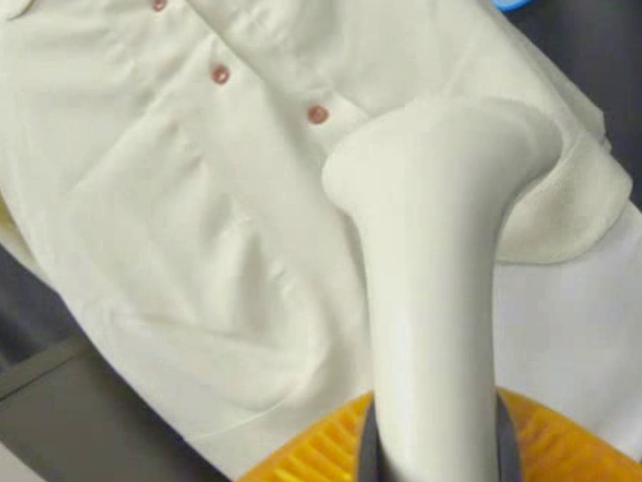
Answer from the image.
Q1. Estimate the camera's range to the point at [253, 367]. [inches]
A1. 13.1

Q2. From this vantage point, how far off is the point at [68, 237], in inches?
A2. 13.8

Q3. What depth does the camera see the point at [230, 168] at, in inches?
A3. 13.2

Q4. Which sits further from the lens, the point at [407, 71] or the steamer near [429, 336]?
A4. point at [407, 71]

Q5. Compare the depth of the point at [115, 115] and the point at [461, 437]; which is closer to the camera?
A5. point at [461, 437]

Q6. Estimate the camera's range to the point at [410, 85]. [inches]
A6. 12.6

